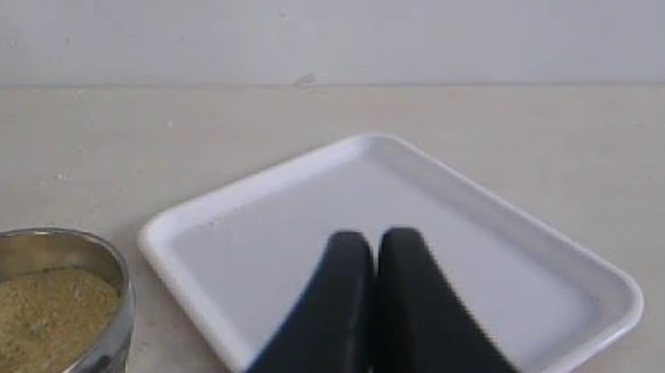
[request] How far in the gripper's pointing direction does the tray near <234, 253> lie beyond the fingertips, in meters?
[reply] 0.338 m
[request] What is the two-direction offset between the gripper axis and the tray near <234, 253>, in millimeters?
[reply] left 84 mm / down 213 mm
